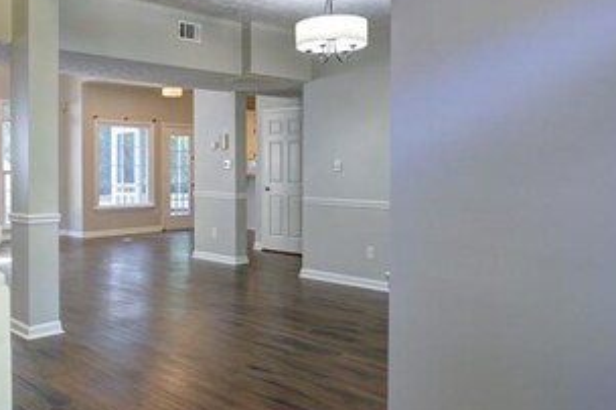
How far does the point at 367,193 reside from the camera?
654 centimetres

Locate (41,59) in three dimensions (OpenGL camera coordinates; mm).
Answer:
(-1882, 1026, -3931)

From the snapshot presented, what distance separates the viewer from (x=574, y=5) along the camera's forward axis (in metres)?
1.83

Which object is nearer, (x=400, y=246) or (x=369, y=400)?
(x=400, y=246)

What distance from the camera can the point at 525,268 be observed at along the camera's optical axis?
6.46ft

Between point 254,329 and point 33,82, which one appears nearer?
point 33,82

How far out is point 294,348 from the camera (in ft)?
13.9

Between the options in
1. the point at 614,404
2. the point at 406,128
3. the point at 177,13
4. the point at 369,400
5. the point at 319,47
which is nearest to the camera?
the point at 614,404

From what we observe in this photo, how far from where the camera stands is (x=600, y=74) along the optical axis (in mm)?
1802

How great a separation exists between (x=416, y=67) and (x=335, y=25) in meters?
2.14

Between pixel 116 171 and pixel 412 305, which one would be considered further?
pixel 116 171

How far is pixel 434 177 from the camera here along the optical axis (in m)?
2.12

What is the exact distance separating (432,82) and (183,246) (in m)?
7.44

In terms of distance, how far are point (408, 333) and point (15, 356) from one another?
2732 mm

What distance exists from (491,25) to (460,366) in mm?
1087

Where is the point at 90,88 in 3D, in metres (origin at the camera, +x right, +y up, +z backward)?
(-3.82, 2.04, -9.91)

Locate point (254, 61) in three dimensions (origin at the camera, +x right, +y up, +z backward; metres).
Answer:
(-0.57, 1.48, -6.10)

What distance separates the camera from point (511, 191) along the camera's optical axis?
198 centimetres

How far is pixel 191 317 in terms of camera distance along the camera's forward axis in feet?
16.0

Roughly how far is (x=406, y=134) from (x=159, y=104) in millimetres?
9471

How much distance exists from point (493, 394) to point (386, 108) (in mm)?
4564

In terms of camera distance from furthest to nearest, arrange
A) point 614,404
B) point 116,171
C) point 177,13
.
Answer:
point 116,171 > point 177,13 > point 614,404

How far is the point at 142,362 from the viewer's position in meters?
3.72
